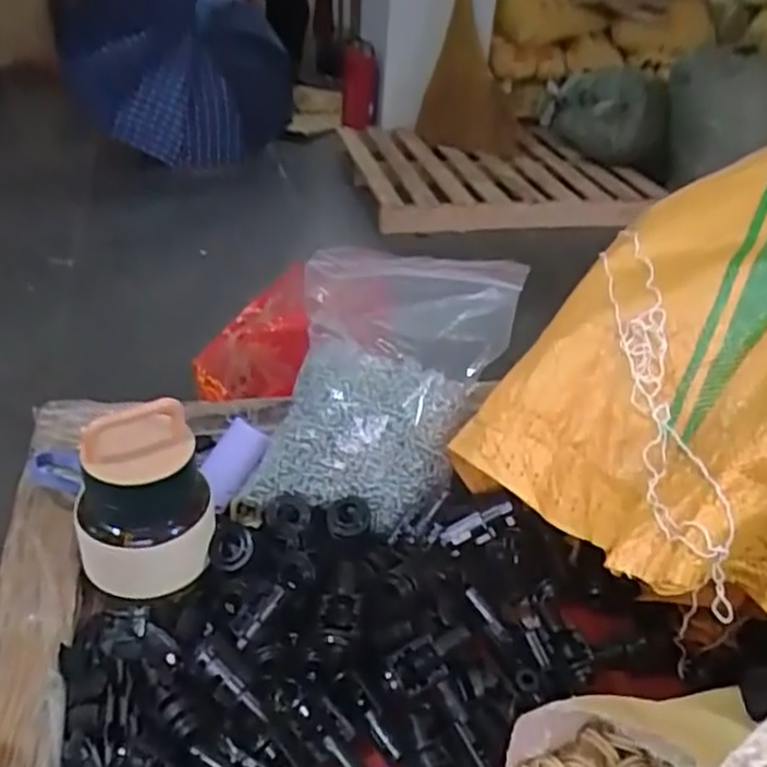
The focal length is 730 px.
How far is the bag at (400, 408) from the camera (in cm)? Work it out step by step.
Opposite edges: (455, 259), (375, 530)
Physical size ≈ 18.7 cm
Size in pixels = sqrt((455 - 375)^2 + (530 - 259)^2) = 283 px
Distance = focal length * physical size / size in pixels = 730 * 18.7 / 283 = 48.2 cm
